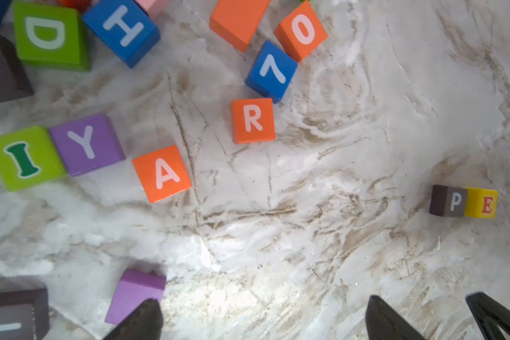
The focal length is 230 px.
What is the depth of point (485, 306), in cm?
15.1
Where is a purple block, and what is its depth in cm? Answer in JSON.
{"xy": [86, 141], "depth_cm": 14.0}
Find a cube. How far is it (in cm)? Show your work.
Pixel: (116, 19)
Edge pixels: (106, 43), (141, 9)
Size in pixels = sqrt((141 - 106)^2 + (43 - 9)^2) = 49 px
True size ≈ 2.9 cm
Depth = focal length * true size / size in pixels = 230 * 2.9 / 49 = 13.6 cm
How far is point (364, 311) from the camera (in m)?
0.235
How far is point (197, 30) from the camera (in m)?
0.165
